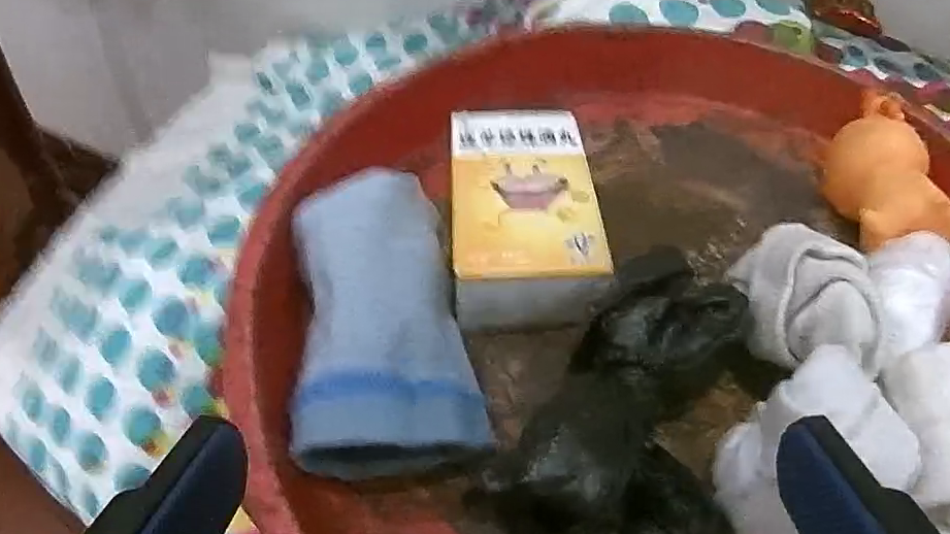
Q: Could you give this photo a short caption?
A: A worn red tub holds a small box, socks and other odds and ends.
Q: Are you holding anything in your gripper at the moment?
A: No, my gripper is open and isn't holding anything.
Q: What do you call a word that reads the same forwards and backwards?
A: A palindrome
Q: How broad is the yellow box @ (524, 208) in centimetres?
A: 5.0
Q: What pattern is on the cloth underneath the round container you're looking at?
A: Dots
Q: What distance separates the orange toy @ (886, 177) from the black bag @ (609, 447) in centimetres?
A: 16.5
